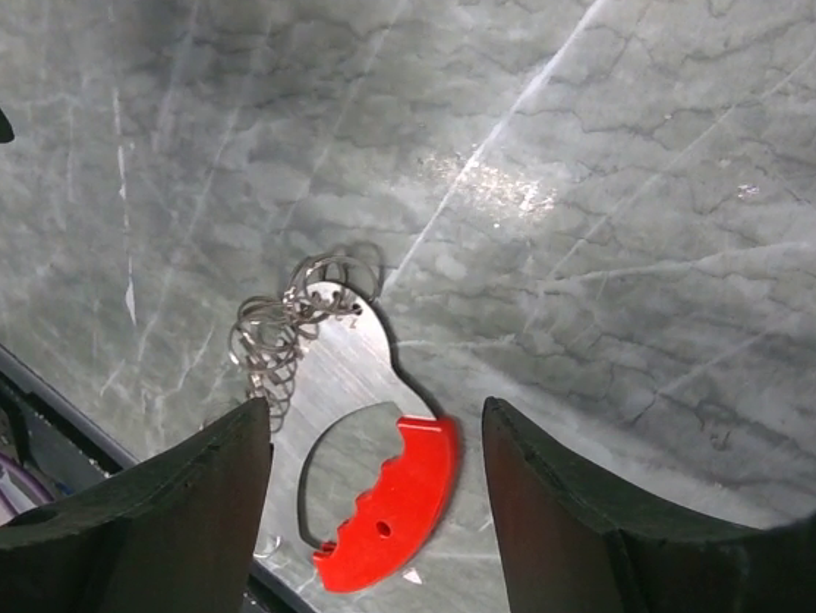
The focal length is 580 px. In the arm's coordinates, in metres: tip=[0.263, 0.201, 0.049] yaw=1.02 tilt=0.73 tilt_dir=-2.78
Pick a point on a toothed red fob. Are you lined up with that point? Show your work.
Toothed red fob: pixel (387, 500)
Spot straight below the gripper: (448, 355)
Gap right in the image ≈ -0.020 m
Gap up in the image ≈ -0.064 m
Image right, in the arm's axes = (cos(yaw), sin(yaw)) = (cos(1.02), sin(1.02)) = (0.523, 0.852)
Image up, in the arm's axes = (-sin(yaw), cos(yaw)) = (-0.852, 0.523)
Move = gap right * image right + gap up * image up = -0.020 * (0.523, 0.852) + (-0.064) * (-0.852, 0.523) = (0.044, -0.051) m
Target = tip + move = (0.263, 0.201) + (0.044, -0.051) = (0.307, 0.150) m
Length of the move = sqrt(0.044^2 + (-0.051)^2) = 0.067 m
Lined up (within 0.02 m)? 0.067 >= 0.02, so no
